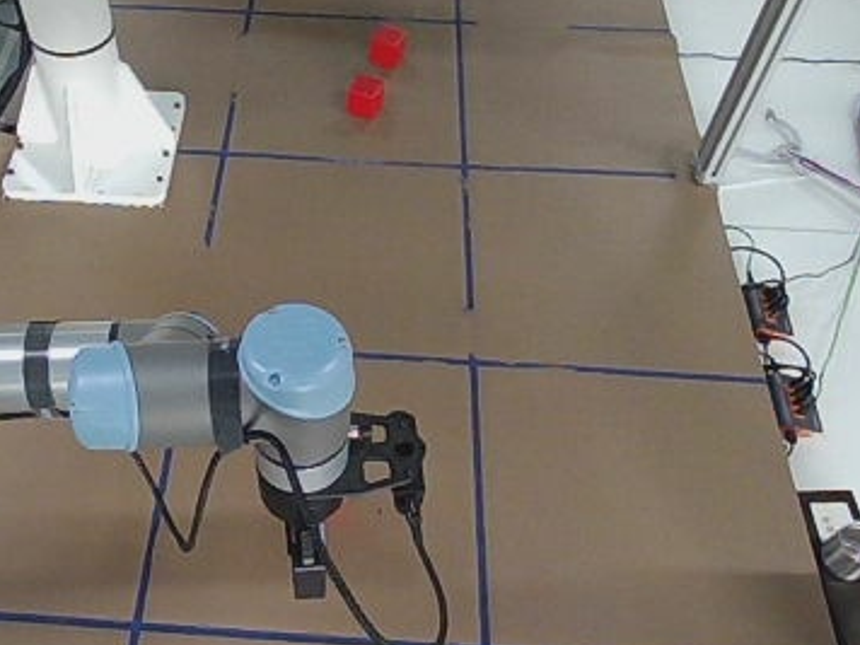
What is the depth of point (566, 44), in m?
1.656
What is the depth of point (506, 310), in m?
1.298
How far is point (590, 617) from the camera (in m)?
1.031
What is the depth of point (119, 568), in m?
1.065
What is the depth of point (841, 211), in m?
1.564
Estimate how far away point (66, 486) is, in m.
1.125
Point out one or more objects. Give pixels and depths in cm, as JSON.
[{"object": "metal cup", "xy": [849, 554], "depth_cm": 108.5}, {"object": "orange connector modules", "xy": [791, 387], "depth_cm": 129.2}, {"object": "reacher grabber stick", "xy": [795, 150], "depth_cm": 164.8}]
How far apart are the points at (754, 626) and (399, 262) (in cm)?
67.6
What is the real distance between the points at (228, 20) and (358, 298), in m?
0.727
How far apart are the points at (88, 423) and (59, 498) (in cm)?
55.5
